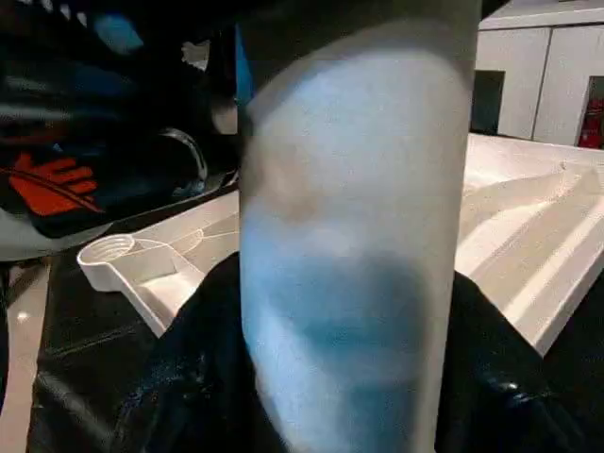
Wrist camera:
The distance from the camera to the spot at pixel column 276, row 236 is 7 centimeters.
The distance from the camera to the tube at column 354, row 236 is 6 centimeters.
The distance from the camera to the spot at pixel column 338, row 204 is 6 centimeters.
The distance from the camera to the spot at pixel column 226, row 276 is 9 centimeters.
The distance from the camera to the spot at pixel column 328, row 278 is 6 centimeters.
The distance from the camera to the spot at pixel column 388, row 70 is 6 centimeters.
